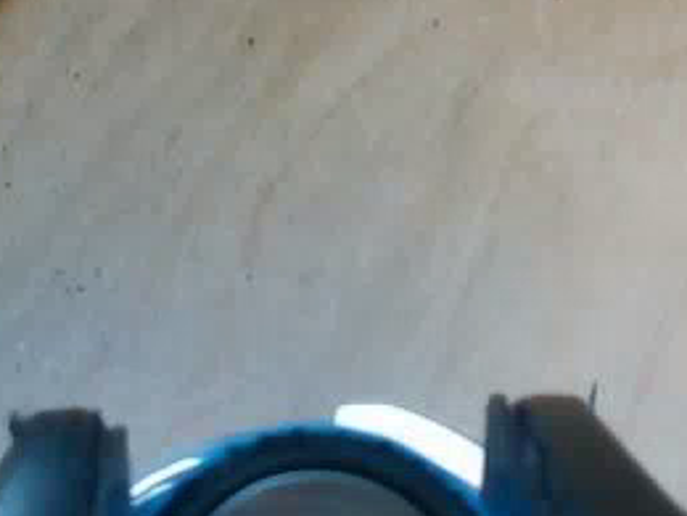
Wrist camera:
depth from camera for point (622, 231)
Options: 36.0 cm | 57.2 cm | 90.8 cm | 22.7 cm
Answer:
22.7 cm
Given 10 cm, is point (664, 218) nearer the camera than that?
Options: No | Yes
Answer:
No
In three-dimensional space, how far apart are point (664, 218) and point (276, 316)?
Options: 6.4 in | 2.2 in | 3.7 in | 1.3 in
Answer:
2.2 in
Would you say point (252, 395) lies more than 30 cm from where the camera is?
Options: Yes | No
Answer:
No
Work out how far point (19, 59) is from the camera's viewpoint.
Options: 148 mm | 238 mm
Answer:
238 mm
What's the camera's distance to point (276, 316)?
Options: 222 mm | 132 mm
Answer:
222 mm
